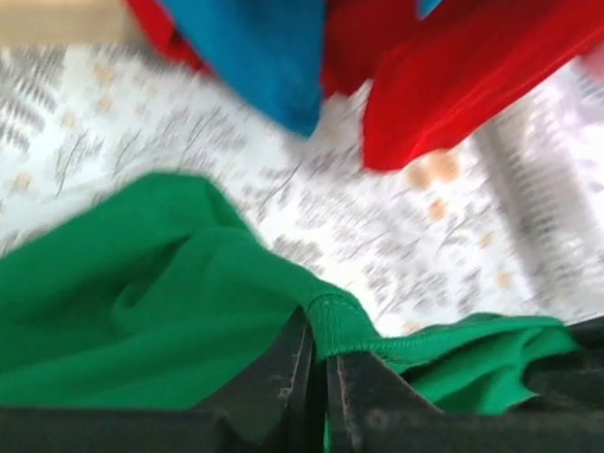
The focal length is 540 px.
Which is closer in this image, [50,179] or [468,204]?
[50,179]

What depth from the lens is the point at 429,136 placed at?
15.92 inches

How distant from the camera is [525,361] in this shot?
0.544ft

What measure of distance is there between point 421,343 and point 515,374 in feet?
0.170

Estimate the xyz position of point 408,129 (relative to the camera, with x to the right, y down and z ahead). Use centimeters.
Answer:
(7.7, -6.9, 38.8)

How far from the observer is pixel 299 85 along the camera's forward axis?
469 millimetres

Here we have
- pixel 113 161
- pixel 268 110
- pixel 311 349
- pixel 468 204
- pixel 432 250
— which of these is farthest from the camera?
pixel 468 204

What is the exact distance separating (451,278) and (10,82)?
0.419 metres

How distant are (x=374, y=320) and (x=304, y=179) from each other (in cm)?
14.2

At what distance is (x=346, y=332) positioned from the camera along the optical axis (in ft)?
0.382

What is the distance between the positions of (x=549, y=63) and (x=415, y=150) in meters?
0.115

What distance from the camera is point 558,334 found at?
0.162 meters

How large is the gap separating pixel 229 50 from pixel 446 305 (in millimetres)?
308

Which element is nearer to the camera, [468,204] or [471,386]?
[471,386]

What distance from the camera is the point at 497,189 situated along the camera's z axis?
60.2 centimetres

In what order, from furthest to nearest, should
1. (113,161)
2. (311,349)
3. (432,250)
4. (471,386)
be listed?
(432,250) > (113,161) > (471,386) > (311,349)

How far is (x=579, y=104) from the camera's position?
59.2 cm

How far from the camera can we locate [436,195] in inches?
22.05

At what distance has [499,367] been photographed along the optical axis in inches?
6.26

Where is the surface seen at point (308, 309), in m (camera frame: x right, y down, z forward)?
(0.002, 0.020, 0.132)

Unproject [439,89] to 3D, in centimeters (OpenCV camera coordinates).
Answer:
(9.2, -9.1, 36.1)

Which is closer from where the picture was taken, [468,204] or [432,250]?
[432,250]

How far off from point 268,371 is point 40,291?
0.306 meters
